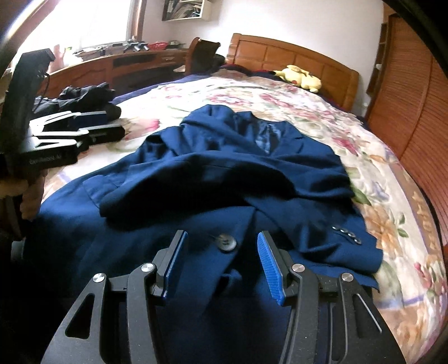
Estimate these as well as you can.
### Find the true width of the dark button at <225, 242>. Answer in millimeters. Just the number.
19

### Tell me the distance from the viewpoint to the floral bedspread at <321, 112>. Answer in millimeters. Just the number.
929

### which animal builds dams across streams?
Beaver

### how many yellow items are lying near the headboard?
Just one

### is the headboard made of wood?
Yes, looks like wood

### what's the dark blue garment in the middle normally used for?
Wearing, usually for smart dress

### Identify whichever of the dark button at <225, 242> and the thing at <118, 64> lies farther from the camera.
thing at <118, 64>

